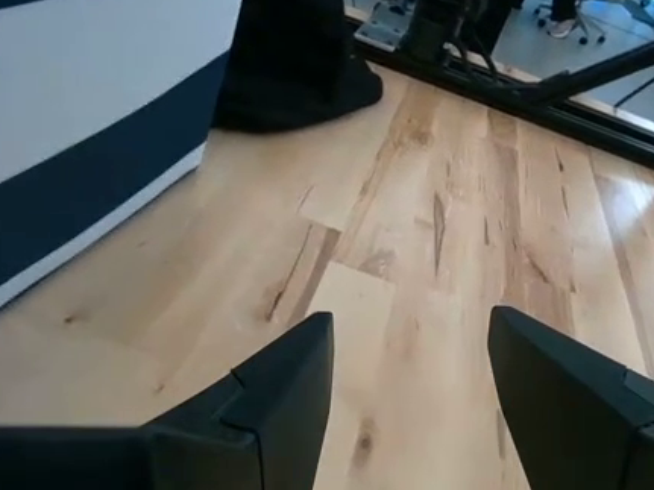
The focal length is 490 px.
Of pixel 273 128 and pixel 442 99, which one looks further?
pixel 442 99

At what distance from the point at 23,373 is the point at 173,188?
148 mm

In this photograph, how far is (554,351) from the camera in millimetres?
78

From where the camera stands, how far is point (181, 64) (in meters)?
0.253

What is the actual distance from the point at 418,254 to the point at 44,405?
0.231m

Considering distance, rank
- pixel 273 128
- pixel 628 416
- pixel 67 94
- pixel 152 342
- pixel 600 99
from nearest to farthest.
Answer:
pixel 628 416 < pixel 67 94 < pixel 152 342 < pixel 273 128 < pixel 600 99

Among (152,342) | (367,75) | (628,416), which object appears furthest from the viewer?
(367,75)

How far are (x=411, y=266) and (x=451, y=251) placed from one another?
0.134 feet

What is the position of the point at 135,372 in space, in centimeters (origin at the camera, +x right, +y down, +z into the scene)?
(-8.7, 5.8, 23.2)

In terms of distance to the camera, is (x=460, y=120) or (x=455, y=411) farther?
(x=460, y=120)

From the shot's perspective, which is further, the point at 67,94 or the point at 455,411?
the point at 455,411

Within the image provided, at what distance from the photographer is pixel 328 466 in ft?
0.716

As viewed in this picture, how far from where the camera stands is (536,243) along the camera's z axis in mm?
387

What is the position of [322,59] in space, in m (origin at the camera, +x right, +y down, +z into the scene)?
(-0.003, -0.166, 0.445)

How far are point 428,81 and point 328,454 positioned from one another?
0.475 meters

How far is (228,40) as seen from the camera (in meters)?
0.290

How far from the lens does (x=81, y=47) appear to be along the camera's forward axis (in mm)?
183

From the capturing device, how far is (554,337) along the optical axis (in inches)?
3.32

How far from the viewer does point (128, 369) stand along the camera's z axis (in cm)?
23.3

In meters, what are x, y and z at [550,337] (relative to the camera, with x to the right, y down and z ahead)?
(0.040, 0.016, 0.084)

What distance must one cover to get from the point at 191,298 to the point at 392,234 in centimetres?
14.8

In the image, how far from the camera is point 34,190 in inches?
8.06

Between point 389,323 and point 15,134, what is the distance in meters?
0.200
